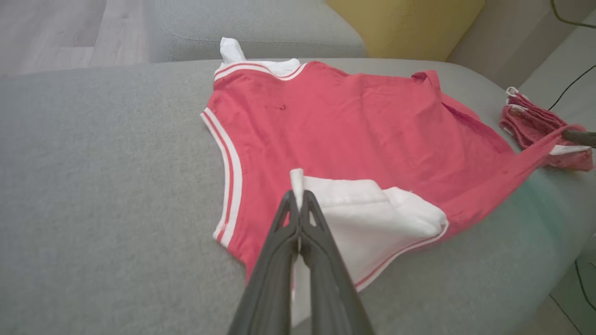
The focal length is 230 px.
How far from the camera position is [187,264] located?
16.6cm

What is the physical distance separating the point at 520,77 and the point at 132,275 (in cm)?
109.2

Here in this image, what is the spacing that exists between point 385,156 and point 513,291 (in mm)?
199

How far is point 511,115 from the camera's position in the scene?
388 millimetres

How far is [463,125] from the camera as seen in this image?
0.350 meters

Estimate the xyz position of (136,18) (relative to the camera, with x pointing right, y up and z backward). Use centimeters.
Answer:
(-83.8, 73.7, -115.0)

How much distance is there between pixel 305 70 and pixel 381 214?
0.883 feet

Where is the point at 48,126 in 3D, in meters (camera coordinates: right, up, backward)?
(-0.256, 0.034, -0.221)

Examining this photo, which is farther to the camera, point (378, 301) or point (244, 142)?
point (244, 142)

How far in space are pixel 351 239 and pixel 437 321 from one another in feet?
0.482

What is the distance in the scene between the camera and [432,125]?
323 mm

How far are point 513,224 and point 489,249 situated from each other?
70 mm

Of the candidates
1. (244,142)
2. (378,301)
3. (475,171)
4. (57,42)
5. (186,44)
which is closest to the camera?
(378,301)

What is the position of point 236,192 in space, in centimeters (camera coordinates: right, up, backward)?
(-5.4, -3.0, -20.5)

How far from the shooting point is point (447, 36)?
688 millimetres

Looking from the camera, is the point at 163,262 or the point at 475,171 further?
the point at 475,171

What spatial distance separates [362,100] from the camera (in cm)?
32.4

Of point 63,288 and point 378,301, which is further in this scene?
point 378,301

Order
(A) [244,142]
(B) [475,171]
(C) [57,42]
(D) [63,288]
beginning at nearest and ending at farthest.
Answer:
(D) [63,288] → (A) [244,142] → (B) [475,171] → (C) [57,42]

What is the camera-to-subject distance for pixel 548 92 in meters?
0.709

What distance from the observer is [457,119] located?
1.164 feet

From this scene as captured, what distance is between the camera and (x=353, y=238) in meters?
0.126

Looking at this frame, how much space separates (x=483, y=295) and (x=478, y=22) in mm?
840
